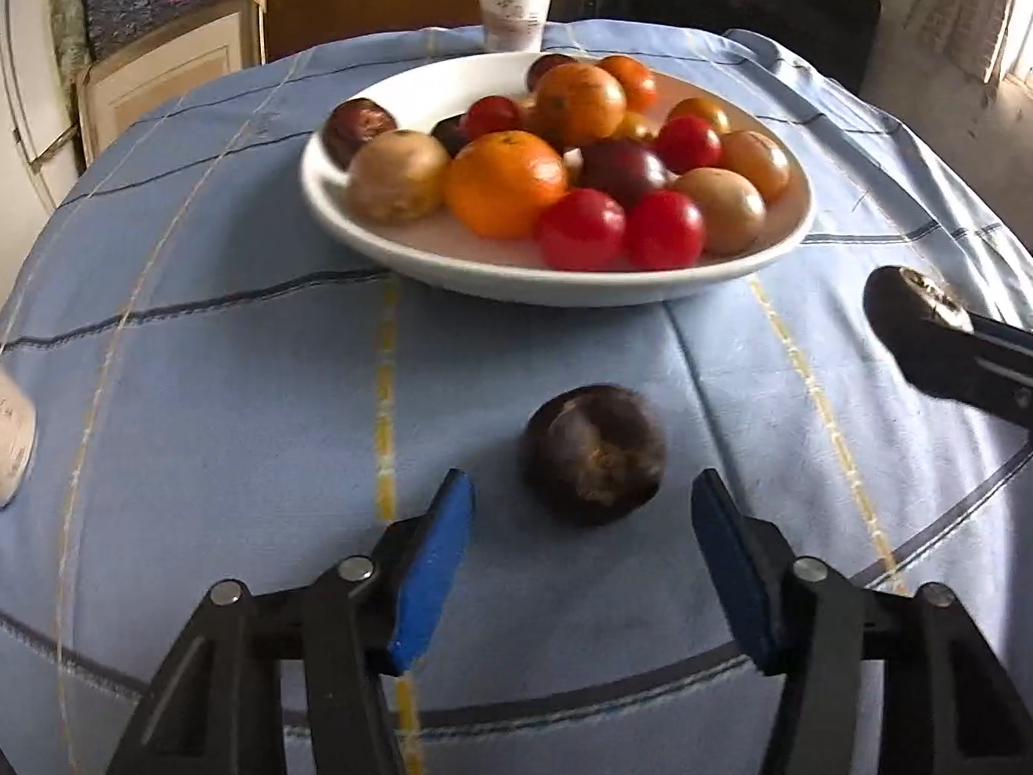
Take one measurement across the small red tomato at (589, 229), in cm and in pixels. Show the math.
Actual size ≈ 3.1 cm
Opposite edges: (536, 228), (625, 230)
Size in the image = sqrt((625 - 536)^2 + (230 - 228)^2) = 89 px
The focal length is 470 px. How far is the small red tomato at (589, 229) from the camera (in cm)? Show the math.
Distance = focal length * actual size / size in the image = 470 * 3.1 / 89 = 16.4 cm
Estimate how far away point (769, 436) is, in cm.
15.4
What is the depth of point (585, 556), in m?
0.124
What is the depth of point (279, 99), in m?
0.305
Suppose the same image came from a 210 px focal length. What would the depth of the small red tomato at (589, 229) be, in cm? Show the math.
Distance = focal length * actual size / size in the image = 210 * 3.1 / 89 = 7.3 cm
